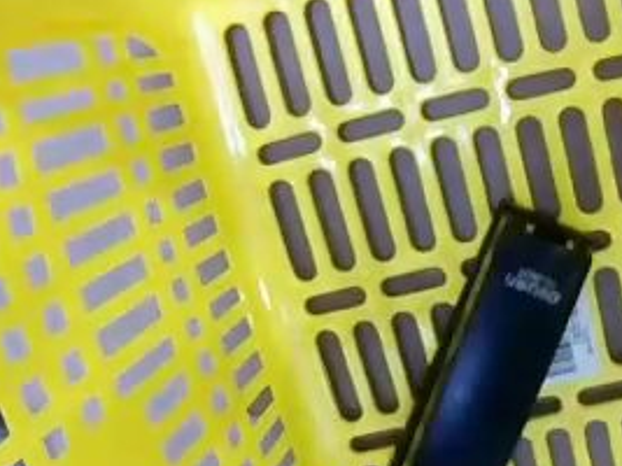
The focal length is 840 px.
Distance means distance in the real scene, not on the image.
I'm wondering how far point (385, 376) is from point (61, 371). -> 130 mm
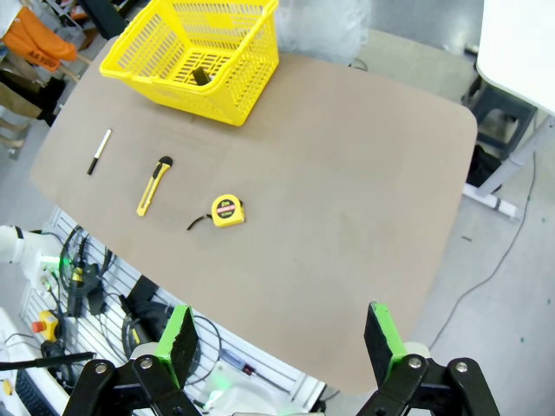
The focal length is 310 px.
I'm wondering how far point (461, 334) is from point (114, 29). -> 3160 mm
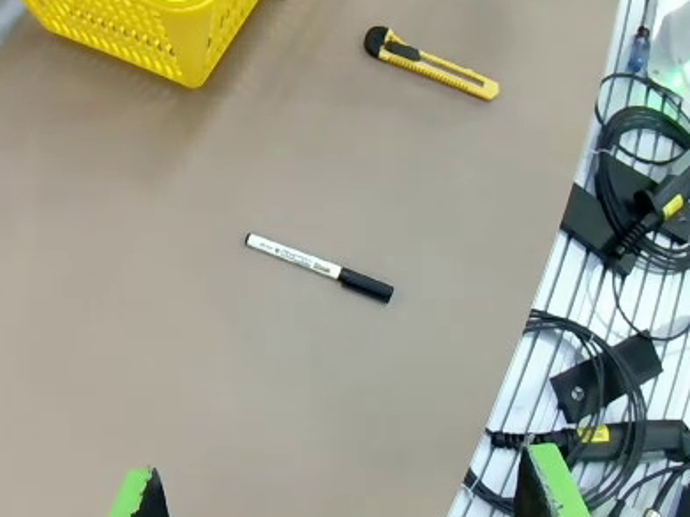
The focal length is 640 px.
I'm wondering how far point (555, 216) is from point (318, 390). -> 288 mm
